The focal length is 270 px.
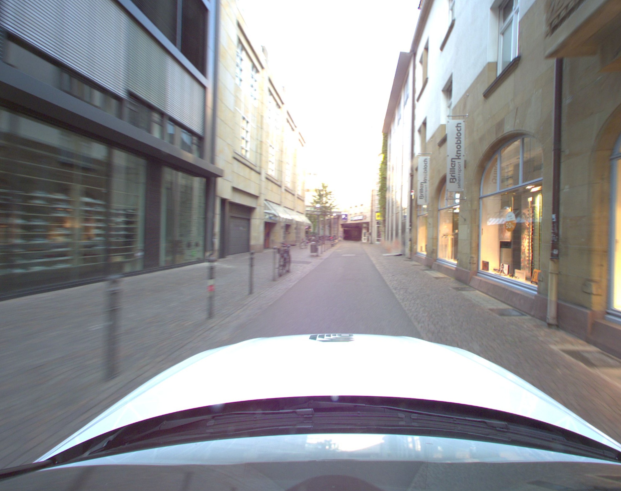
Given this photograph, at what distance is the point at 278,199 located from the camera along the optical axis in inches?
914

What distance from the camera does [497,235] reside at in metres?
7.28

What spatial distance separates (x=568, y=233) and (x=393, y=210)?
2010 centimetres

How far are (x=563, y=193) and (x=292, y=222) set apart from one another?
2073 centimetres

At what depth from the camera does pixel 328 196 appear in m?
36.9

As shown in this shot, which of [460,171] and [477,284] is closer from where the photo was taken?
[477,284]

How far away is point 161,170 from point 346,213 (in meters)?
40.8

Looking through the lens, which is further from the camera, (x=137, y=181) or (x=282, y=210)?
(x=282, y=210)

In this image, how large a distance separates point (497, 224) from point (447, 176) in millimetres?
1950

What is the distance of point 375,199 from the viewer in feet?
124

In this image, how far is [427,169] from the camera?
11600 mm

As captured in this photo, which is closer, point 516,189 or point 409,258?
point 516,189

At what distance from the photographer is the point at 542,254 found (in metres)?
4.48

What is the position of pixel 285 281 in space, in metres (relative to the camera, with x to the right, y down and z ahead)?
(-0.78, 1.11, 8.68)

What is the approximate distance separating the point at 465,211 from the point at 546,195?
3.44m

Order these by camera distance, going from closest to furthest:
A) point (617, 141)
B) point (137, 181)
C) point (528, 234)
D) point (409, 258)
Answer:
point (617, 141) → point (528, 234) → point (137, 181) → point (409, 258)

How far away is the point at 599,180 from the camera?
3.46 metres

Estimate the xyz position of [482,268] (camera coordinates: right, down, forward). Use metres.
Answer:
(4.87, 0.64, 7.37)

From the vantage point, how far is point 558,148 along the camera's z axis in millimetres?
3975

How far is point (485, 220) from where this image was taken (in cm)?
731

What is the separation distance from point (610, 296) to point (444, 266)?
6311 millimetres

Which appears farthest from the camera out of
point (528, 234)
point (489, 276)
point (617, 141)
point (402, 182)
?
point (402, 182)

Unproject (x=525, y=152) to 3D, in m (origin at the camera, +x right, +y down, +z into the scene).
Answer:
(5.02, -2.15, 5.89)
